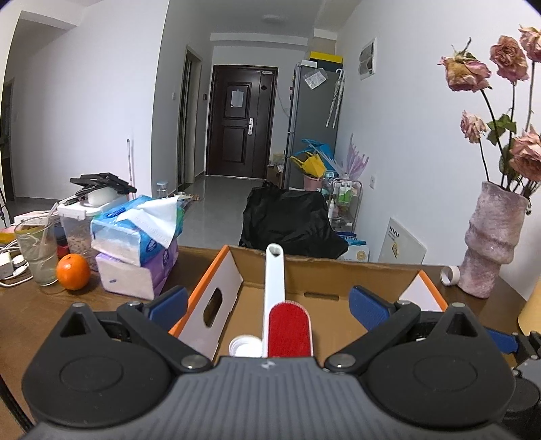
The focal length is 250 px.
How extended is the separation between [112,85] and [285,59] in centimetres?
303.6

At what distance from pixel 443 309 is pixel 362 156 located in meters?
1.89

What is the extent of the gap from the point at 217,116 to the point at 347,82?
2642mm

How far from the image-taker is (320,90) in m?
2.56

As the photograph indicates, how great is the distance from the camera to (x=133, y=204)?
36.7 cm

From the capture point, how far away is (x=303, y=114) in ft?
8.79

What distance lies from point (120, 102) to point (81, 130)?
614 mm

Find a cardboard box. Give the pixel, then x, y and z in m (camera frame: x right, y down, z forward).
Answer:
(338, 276), at (0.111, 0.081, 0.390)

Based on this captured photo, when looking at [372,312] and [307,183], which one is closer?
[372,312]

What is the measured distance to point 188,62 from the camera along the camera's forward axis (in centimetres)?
301.7

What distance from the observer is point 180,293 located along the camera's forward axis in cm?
12.6

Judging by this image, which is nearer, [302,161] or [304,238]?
[304,238]

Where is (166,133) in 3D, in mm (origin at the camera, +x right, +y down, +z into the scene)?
(-1220, -1099, 2711)

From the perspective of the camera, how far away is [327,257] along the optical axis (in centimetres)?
133.4

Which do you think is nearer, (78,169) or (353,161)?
(353,161)

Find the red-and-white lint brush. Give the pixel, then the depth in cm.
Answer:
(289, 327), 26.9 cm

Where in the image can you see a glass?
(35,252)

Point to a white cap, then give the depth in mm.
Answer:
(243, 345), 293 mm

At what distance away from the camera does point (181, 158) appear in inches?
136.02

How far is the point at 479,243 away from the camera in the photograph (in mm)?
389

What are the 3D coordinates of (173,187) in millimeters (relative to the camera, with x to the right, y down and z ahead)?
(-1274, -508, 3193)
